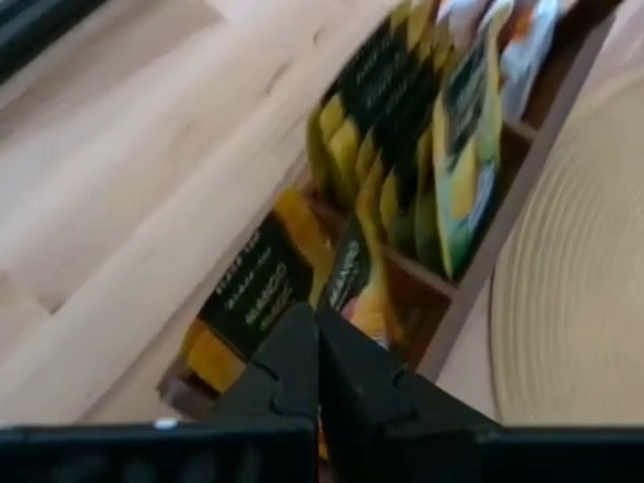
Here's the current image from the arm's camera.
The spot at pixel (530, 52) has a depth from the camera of nineteen centimetres.
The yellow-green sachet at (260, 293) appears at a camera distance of fifteen centimetres.
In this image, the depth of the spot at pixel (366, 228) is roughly sixteen centimetres.
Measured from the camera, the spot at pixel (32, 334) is eighteen centimetres away.
